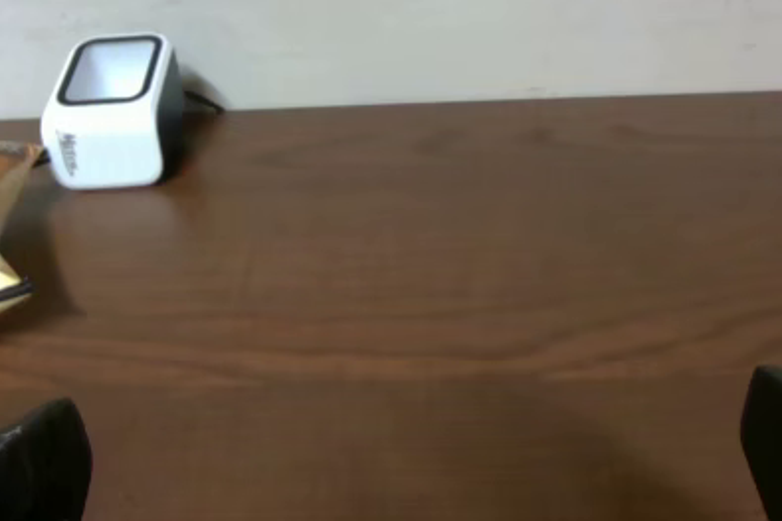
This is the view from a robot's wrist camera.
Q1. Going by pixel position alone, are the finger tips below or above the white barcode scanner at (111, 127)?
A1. below

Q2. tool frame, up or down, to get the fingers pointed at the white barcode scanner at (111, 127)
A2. down

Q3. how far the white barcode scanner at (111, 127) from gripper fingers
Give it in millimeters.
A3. 439 millimeters

